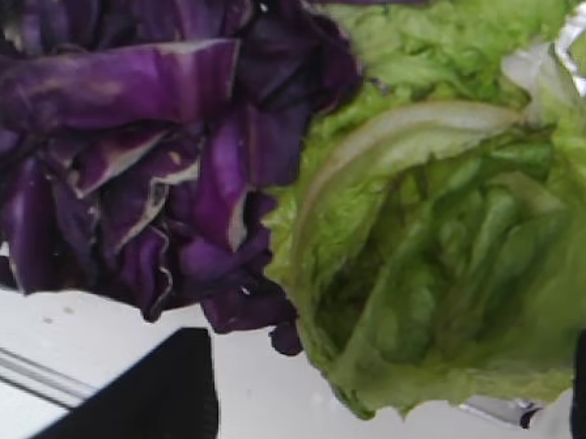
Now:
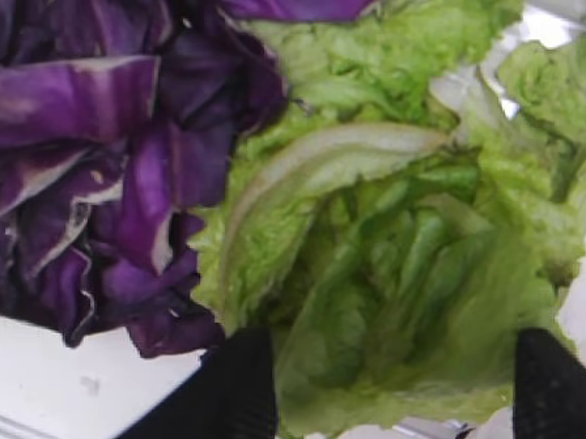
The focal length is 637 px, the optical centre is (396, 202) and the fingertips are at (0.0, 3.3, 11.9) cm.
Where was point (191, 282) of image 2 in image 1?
[263, 261]
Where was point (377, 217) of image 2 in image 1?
[449, 195]
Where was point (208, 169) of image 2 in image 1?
[283, 148]
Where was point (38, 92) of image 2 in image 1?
[125, 74]
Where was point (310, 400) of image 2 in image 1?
[382, 374]
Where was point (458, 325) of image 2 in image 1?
[537, 305]
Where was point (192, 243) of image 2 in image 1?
[266, 222]
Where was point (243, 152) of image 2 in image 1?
[318, 132]
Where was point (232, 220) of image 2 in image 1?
[305, 198]
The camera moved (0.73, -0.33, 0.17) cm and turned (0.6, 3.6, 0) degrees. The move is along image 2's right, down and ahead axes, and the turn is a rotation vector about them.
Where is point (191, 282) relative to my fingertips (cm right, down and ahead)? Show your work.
In image 1: (263, 261)
Lens distortion: small
Without the rotation = (263, 261) rotated by (-0.6, -3.6, 0) degrees = (220, 269)
Shift in x = 220 - 191 = 29 px
Pixels from centre = 220 - 396 = -176 px
Depth = (focal length * move right - pixels from centre * move ahead) / shift = (637 * 0.73 - (-176) * 0.17) / 29 = (465.01 - (-29.92)) / 29 = 494.93 / 29 = 17.1 cm
Right of the camera = (x - centre x) * depth / focal length = (191 - 396) * 17.1 / 637 = -5.5 cm
Down from the camera = (y - centre y) * depth / focal length = (282 - 202) * 17.1 / 637 = 2.1 cm
Offset = (right, down, depth) - fingertips = (-5.5, 2.1, 17.1) - (0.0, 3.3, 11.9) = (-5.5, -1.2, 5.2) cm
Between the fingers? no
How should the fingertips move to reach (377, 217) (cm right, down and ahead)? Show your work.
In image 1: (449, 195)
Lens distortion: small
Without the rotation = (449, 195) rotated by (-0.6, -3.6, 0) degrees = (409, 202)
Shift in x = 409 - 377 = 32 px
Pixels from centre = 409 - 396 = 13 px
Depth = (focal length * move right - pixels from centre * move ahead) / shift = (637 * 0.73 - 13 * 0.17) / 32 = (465.01 - 2.21) / 32 = 462.8 / 32 = 14.5 cm
Right of the camera = (x - centre x) * depth / focal length = (377 - 396) * 14.5 / 637 = -0.4 cm
Down from the camera = (y - centre y) * depth / focal length = (217 - 202) * 14.5 / 637 = 0.3 cm
Offset = (right, down, depth) - fingertips = (-0.4, 0.3, 14.5) - (0.0, 3.3, 11.9) = (-0.4, -3.0, 2.6) cm
Between the fingers? no
